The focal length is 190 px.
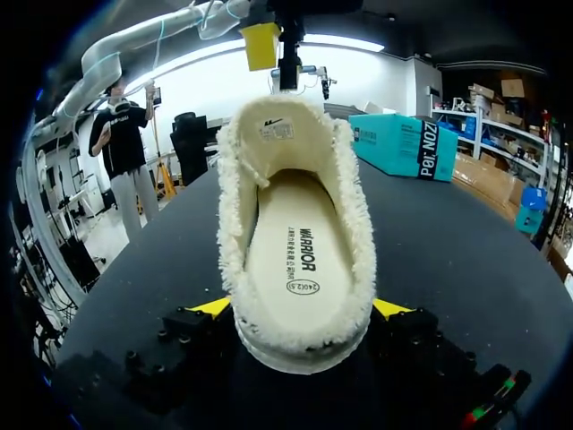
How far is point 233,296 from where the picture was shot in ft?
0.221

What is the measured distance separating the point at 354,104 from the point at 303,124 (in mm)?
3209

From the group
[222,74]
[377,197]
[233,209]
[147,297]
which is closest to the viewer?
[233,209]

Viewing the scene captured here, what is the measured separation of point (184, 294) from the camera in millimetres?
121

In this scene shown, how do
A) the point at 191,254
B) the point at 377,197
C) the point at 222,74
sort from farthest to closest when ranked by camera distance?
1. the point at 222,74
2. the point at 377,197
3. the point at 191,254

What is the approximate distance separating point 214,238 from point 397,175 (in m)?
0.402

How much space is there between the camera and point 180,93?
2222 mm

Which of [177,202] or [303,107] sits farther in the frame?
[177,202]

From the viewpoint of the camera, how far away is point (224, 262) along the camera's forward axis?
0.077m

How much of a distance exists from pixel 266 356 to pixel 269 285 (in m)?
0.031

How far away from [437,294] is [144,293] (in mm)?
242

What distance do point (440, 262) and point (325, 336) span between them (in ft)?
0.503

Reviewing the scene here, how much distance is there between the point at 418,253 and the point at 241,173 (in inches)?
6.61

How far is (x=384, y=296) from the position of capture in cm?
11.8

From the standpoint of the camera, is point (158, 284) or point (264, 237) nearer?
point (264, 237)

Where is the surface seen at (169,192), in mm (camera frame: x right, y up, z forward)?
(-2181, 615, 2601)

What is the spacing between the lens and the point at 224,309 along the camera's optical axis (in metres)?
0.084

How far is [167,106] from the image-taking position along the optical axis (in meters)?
2.268

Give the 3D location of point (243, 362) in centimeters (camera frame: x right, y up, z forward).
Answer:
(-3.0, -7.2, 7.9)

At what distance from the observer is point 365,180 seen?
1.149 ft

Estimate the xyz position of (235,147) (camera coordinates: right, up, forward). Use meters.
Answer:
(-0.038, 0.049, 0.101)

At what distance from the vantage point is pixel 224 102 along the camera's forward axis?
247.1 cm

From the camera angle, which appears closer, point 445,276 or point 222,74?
point 445,276
